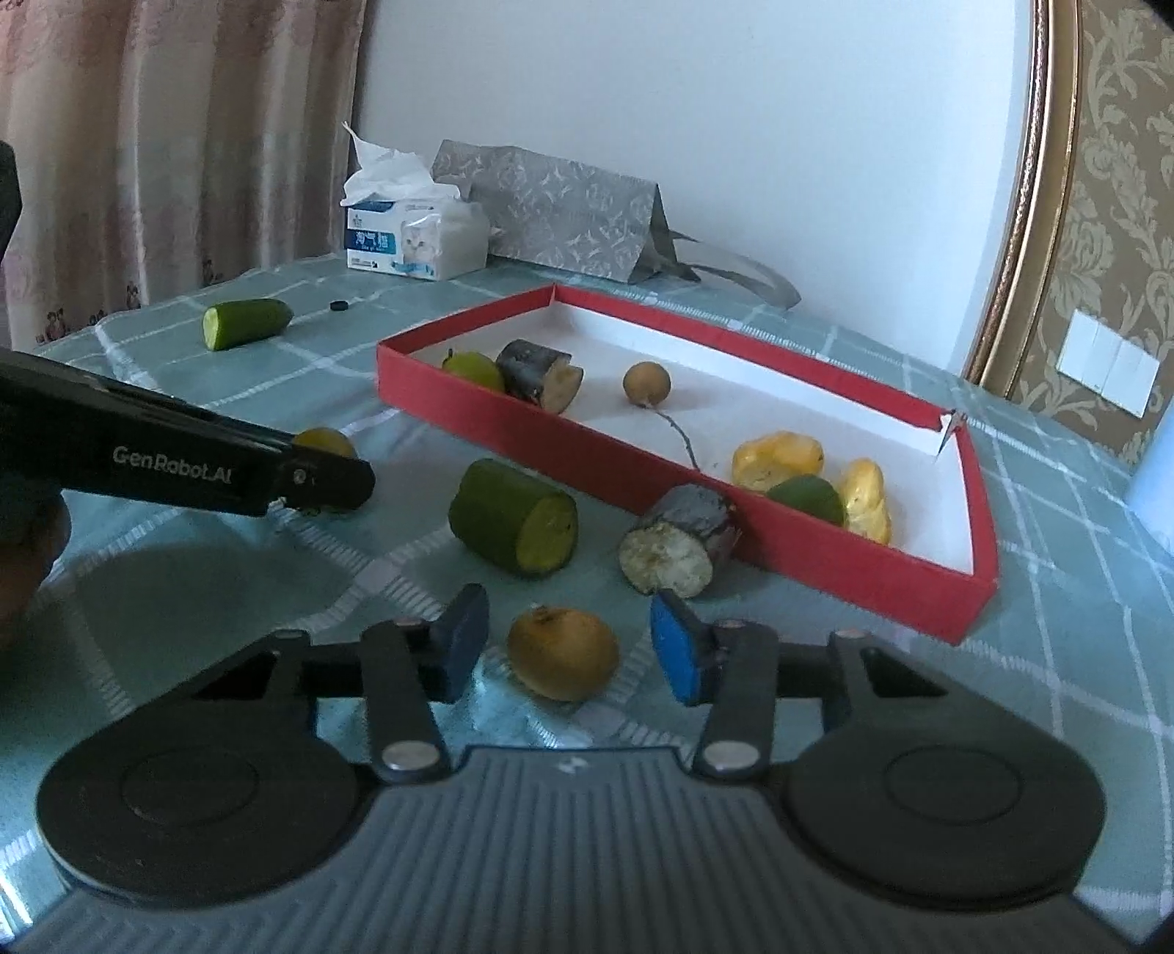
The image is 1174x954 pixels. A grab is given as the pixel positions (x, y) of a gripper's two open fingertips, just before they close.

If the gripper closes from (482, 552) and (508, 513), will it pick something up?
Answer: No

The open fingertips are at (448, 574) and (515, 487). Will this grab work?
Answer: Yes

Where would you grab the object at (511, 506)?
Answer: [[430, 503], [595, 575]]

